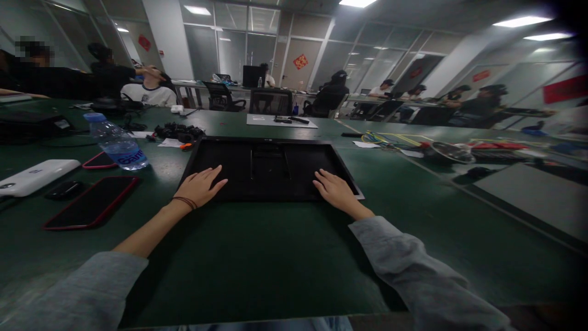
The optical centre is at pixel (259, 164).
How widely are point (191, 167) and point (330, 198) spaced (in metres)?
0.37

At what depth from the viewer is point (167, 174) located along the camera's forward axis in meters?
0.43

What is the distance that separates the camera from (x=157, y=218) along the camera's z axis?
25.5cm

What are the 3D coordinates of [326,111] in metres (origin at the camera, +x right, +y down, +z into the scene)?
(1.290, -1.352, 2.737)

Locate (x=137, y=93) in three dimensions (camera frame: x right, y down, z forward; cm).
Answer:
(-127.8, -99.1, 149.1)

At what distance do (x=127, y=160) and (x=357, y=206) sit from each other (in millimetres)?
610

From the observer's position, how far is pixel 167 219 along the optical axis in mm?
252

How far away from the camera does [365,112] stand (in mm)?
4785

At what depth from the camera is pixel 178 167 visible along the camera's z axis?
0.47 m

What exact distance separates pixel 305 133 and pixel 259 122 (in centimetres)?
31.1

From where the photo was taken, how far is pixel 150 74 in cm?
146.1

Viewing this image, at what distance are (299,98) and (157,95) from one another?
233.68 inches

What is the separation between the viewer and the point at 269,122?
3.141 feet

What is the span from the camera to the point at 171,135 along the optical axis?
2.084ft

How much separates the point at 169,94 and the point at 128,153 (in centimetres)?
154.4

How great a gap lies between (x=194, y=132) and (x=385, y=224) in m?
0.75

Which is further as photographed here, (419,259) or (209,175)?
(209,175)

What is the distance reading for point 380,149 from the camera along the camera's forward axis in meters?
0.74

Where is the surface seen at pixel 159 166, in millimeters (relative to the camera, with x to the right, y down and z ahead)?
(-332, 7, 474)

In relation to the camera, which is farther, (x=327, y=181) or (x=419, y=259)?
(x=327, y=181)
